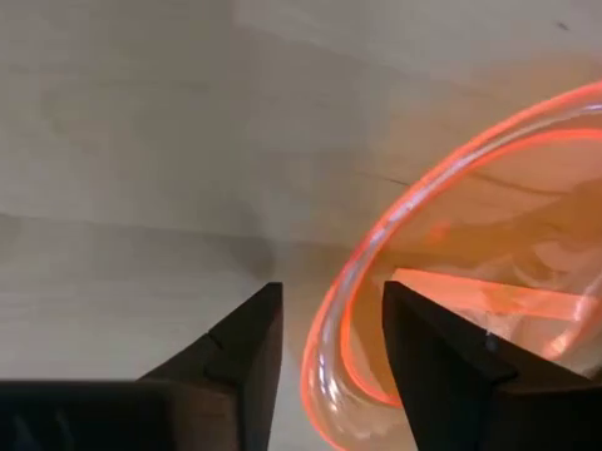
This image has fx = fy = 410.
Looking through the camera, the spot at (x=186, y=263) is about 110 millimetres away.
The distance between the camera and the spot at (x=383, y=95) comes out to 100 millimetres.
The spot at (x=220, y=327) is at a depth of 76 millimetres.
The spot at (x=577, y=316) is at a depth of 160 millimetres.
Straight-line distance, the spot at (x=186, y=263) to the spot at (x=256, y=221): 23 millimetres.
From the viewpoint of this photo, the spot at (x=325, y=113) is 98 millimetres away.
